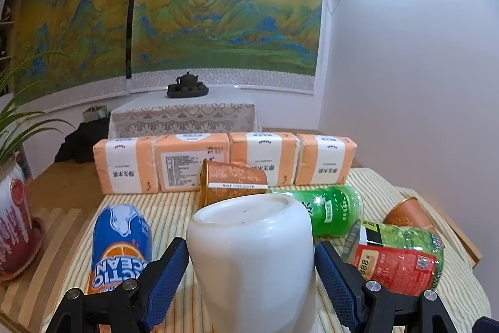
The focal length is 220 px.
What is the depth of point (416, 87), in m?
0.752
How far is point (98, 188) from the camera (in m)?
0.856
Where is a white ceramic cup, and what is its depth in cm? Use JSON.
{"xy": [250, 246], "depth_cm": 8.7}
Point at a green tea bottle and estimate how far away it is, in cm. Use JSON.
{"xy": [335, 207], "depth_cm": 23.8}
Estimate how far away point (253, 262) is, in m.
0.086
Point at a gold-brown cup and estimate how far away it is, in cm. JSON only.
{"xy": [222, 182], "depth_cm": 26.9}
